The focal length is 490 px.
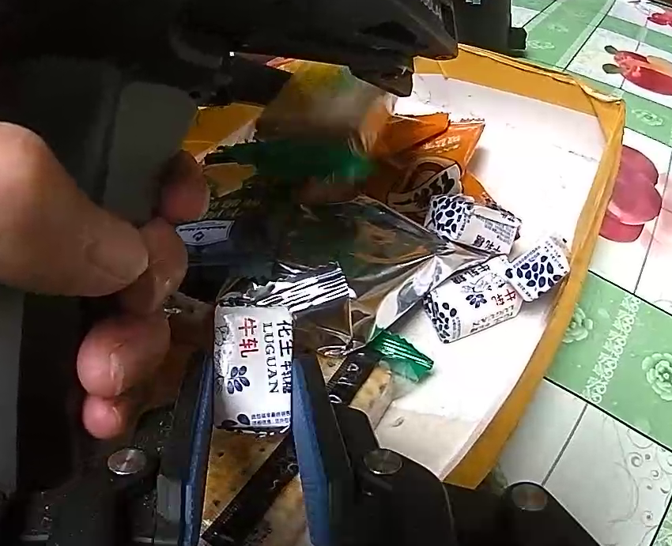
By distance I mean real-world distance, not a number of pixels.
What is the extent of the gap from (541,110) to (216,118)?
17.5 cm

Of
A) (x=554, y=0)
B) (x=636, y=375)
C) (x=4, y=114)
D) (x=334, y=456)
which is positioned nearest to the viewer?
(x=4, y=114)

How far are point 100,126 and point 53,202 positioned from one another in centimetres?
2.4

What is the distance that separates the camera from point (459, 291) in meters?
0.169

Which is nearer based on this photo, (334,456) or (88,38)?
(88,38)

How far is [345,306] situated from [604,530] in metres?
0.112

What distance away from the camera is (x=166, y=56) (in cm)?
8.1

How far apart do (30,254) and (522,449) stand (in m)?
0.148

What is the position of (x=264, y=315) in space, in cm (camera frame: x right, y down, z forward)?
(-1.9, 1.2, 13.2)

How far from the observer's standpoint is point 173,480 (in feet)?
0.241

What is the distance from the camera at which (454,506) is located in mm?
77

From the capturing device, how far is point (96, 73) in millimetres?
74

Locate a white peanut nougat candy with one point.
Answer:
(254, 366)

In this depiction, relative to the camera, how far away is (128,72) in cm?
8.0

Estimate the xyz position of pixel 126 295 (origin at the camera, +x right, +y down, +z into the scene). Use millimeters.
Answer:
(-40, 5, 88)

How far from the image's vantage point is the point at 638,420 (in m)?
0.143

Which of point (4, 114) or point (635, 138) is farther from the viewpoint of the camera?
point (635, 138)

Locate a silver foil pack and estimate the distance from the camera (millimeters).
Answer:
(372, 242), 160 millimeters

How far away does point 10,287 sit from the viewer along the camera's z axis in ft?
0.221
